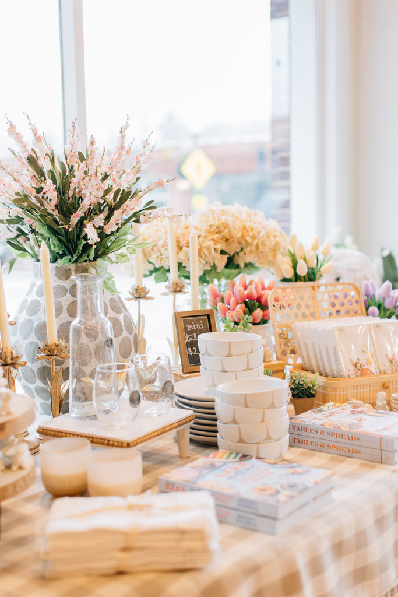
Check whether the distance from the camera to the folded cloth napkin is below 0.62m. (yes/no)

no

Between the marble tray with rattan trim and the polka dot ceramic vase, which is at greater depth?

Comparing the marble tray with rattan trim with the polka dot ceramic vase, the object at greater depth is the polka dot ceramic vase.

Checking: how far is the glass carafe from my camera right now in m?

The camera's distance to the glass carafe comes out to 1.65m.

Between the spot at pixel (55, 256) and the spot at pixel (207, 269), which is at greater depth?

Looking at the spot at pixel (55, 256) and the spot at pixel (207, 269), the one further back is the spot at pixel (207, 269).

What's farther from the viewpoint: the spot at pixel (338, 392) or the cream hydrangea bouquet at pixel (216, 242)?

Of the spot at pixel (338, 392) and the cream hydrangea bouquet at pixel (216, 242), the more distant from the viewpoint is the cream hydrangea bouquet at pixel (216, 242).

